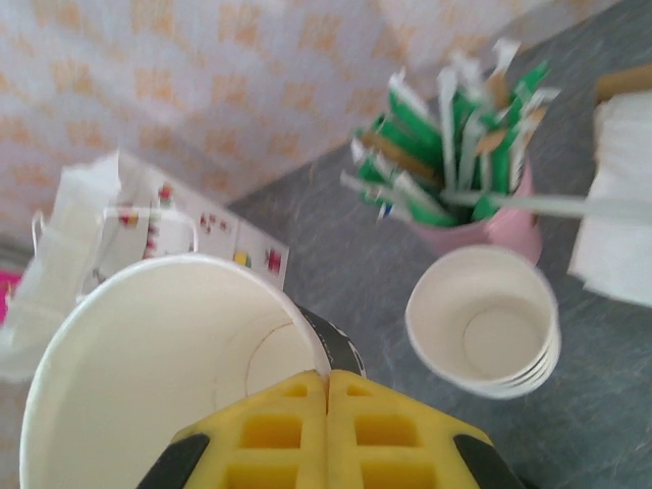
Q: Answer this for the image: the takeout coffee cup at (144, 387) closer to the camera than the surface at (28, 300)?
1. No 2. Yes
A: 2
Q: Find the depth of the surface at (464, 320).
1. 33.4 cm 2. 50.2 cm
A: 1
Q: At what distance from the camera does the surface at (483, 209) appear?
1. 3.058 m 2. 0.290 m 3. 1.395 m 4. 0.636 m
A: 2
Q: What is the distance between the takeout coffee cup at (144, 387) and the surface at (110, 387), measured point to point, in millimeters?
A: 12 mm
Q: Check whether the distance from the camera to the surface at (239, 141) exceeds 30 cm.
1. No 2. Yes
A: 2
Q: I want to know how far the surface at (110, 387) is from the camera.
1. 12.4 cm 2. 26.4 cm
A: 1
